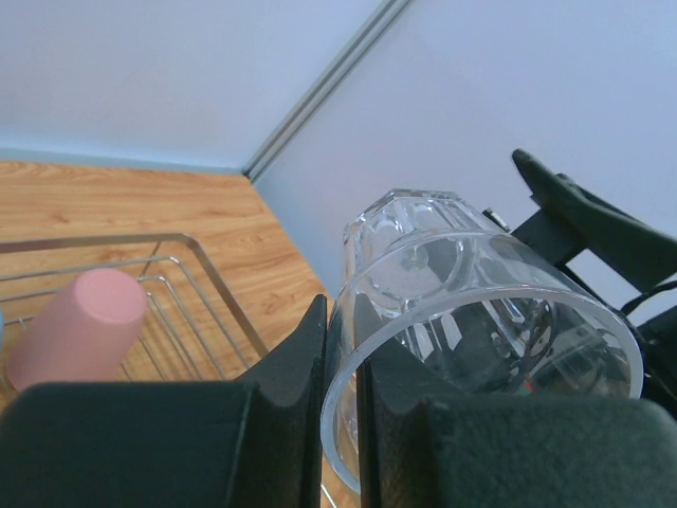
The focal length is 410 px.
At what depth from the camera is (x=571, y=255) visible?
8.19 inches

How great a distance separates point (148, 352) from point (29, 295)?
0.407 ft

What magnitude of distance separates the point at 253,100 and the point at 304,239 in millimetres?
287

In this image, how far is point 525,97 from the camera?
0.64 meters

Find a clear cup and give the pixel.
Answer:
[465,286]

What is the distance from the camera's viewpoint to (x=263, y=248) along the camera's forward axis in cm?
72.5

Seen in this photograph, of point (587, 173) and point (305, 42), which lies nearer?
point (587, 173)

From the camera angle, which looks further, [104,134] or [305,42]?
[305,42]

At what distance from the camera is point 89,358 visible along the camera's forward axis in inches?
11.92

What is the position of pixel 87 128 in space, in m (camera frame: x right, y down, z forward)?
(-0.344, -0.171, 0.544)

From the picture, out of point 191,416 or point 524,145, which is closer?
point 191,416

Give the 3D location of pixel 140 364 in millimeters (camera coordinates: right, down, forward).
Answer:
(-216, 113, 430)

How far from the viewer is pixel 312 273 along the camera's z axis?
78.6 cm

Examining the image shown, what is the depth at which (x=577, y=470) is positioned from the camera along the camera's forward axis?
0.03 metres

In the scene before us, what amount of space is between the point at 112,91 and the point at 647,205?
74.2cm

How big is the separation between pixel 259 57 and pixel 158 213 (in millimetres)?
283

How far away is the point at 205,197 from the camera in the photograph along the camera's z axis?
0.69 m

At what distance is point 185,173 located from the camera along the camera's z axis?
69.7 cm

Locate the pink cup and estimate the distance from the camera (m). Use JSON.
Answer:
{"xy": [79, 323], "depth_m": 0.284}
